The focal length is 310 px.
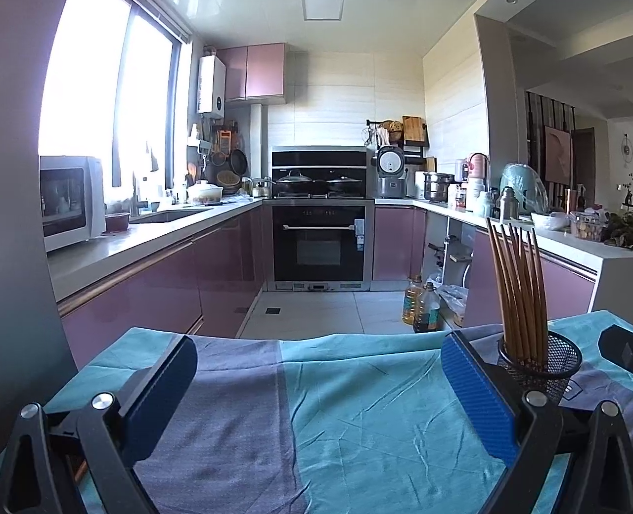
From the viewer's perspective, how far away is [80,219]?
2.141 feet

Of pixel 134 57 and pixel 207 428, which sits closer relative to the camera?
pixel 207 428

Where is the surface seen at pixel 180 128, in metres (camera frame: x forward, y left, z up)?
(2.060, 1.060, 0.998)

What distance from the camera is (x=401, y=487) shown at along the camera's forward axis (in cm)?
18.9

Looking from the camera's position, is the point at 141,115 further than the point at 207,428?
Yes

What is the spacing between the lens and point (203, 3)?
1458 mm

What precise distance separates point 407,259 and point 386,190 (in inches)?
24.01

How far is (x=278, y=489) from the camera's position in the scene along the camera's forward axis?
0.624 ft

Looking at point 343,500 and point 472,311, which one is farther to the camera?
point 472,311

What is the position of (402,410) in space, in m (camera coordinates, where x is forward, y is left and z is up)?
(0.285, -0.091, -0.163)

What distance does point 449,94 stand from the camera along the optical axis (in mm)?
2074

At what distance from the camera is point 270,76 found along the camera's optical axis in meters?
2.386

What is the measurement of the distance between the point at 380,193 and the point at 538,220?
1.649m

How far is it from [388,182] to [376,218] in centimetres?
34.6

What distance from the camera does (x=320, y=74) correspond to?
2.608 m

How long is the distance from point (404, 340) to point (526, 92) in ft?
12.455

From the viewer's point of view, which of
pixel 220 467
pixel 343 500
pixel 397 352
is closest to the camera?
pixel 343 500

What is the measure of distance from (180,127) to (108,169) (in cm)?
87.5

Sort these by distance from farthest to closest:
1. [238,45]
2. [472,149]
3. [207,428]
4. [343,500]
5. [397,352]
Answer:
[238,45] > [472,149] > [397,352] > [207,428] > [343,500]

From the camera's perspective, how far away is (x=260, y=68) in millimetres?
2362

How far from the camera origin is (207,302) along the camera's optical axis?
4.065 ft

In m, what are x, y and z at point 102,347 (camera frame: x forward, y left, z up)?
(0.514, 0.456, -0.196)

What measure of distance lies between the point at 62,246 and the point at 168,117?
1.827 m
